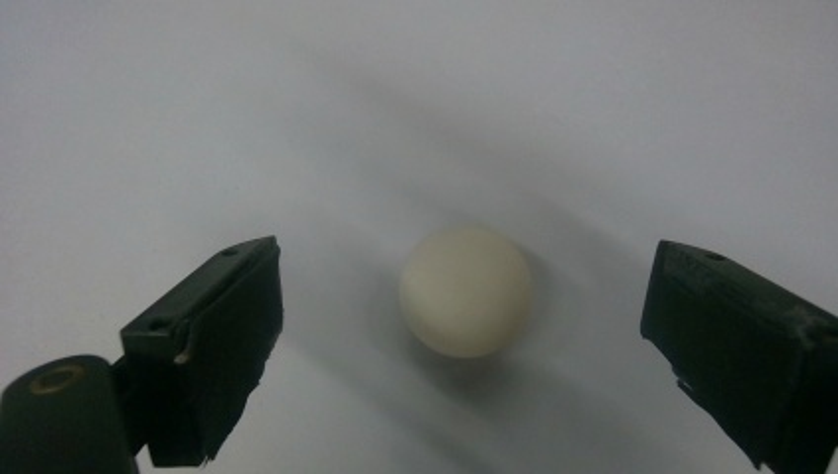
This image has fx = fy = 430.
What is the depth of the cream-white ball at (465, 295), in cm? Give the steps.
Actual size: about 4.4 cm
Endpoints: (465, 228), (465, 356)
Apparent size = 356 - 228 = 128 px
Distance = focal length * actual size / apparent size = 430 * 4.4 / 128 = 14.8 cm
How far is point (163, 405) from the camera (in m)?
0.06
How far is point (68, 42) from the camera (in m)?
0.19
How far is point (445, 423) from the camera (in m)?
0.14
